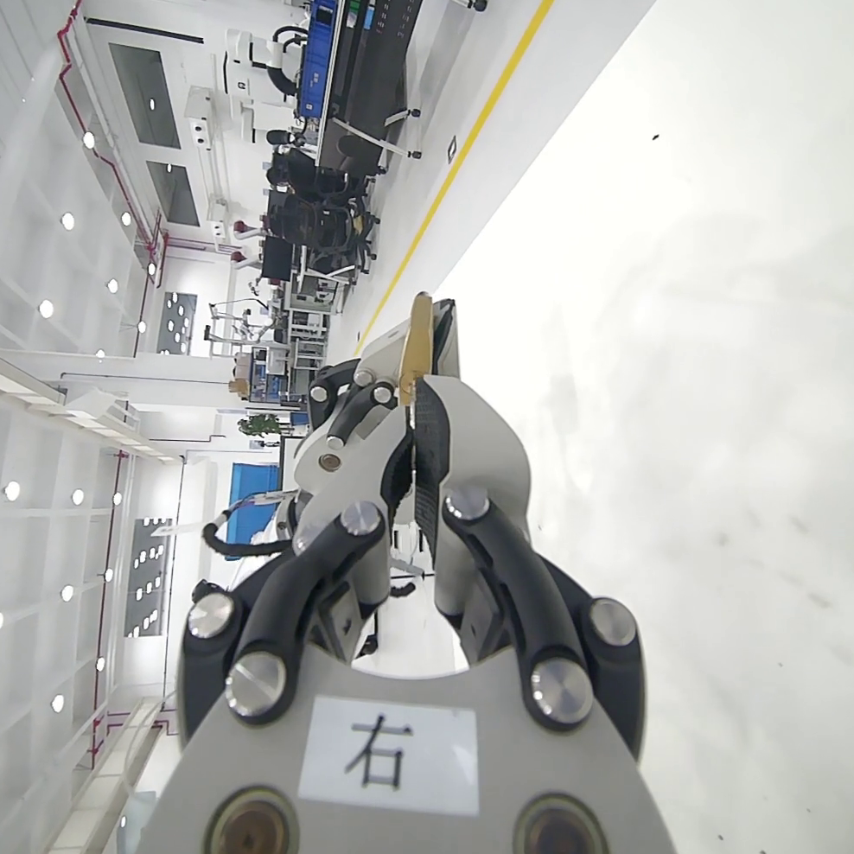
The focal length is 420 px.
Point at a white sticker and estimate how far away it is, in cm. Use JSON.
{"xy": [367, 753], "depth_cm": 5.0}
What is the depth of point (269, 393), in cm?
512.3
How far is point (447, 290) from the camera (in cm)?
56.4
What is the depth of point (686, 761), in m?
0.229
